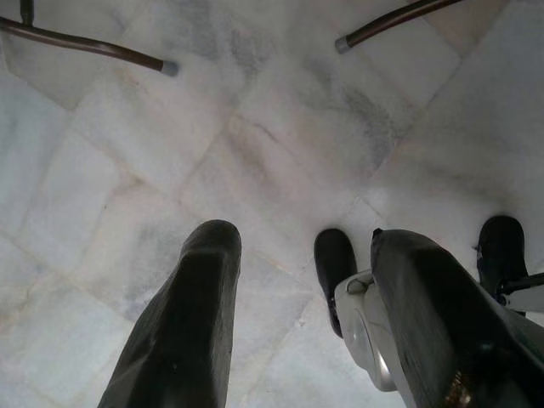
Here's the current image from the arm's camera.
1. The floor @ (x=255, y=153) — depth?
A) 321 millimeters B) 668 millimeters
B)
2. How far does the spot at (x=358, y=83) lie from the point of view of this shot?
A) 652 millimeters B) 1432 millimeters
A)
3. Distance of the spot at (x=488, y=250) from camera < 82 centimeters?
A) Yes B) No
A)
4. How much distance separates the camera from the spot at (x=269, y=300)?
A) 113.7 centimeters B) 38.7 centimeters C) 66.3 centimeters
C)
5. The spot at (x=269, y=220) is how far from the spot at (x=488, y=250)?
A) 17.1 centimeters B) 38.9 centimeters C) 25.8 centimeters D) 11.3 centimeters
B)
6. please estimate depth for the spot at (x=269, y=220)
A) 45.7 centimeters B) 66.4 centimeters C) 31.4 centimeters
B)
